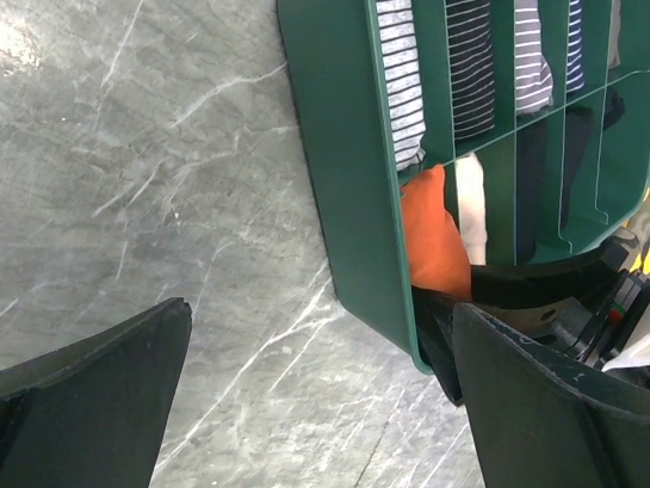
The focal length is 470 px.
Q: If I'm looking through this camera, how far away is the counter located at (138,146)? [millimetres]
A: 224
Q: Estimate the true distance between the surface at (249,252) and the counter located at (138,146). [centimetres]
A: 8.5
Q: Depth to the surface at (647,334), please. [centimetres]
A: 18.2
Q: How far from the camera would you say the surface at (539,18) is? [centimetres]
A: 29.3
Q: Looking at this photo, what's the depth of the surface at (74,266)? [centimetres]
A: 22.0
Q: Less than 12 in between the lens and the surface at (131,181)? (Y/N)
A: Y
